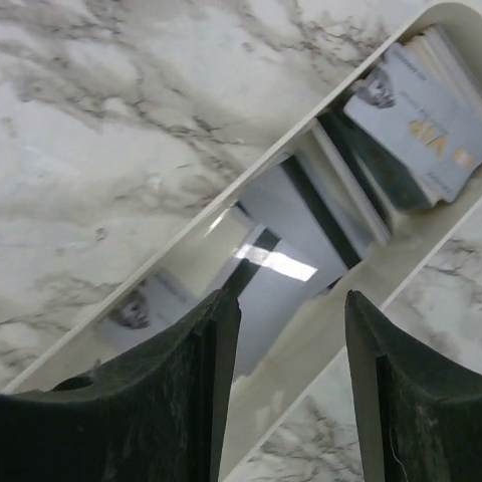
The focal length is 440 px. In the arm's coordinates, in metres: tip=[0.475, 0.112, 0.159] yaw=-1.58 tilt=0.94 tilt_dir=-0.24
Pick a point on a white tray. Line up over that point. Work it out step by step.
White tray: pixel (309, 343)
Where the gripper would land: (236, 281)
Error right in the image ≈ 0.044 m
Error up in the image ≈ -0.041 m
Image right, in the arm's axes = (cos(yaw), sin(yaw)) = (cos(-1.58), sin(-1.58)) = (-0.009, -1.000)
Image up, in the arm's axes = (-sin(yaw), cos(yaw)) = (1.000, -0.009)
Move = error right × image right + error up × image up = 0.044 × (-0.009, -1.000) + (-0.041) × (1.000, -0.009) = (-0.041, -0.044) m
Goal = tip + move = (0.475, 0.112) + (-0.041, -0.044) = (0.434, 0.068) m
Length of the move = √((-0.041)² + (-0.044)²) = 0.060 m
Lined up to begin with (within 0.02 m)? 0.060 ≥ 0.02, so no
